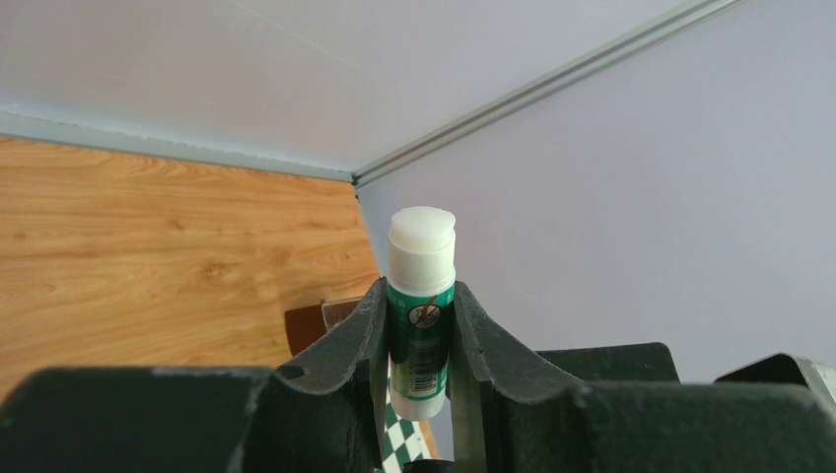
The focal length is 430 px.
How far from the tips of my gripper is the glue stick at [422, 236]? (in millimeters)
46 mm
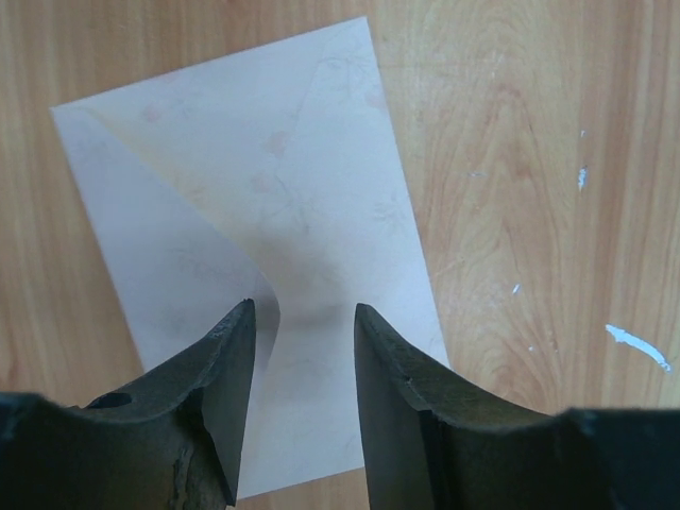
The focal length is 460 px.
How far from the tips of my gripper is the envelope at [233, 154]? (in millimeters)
62 mm
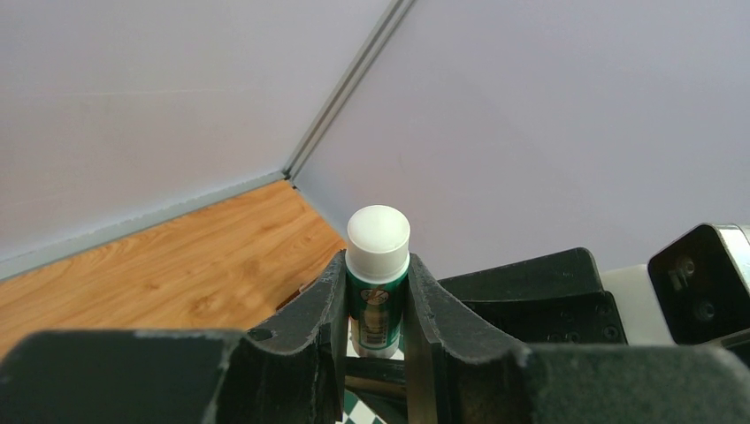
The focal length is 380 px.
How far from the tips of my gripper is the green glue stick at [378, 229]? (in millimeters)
46 mm
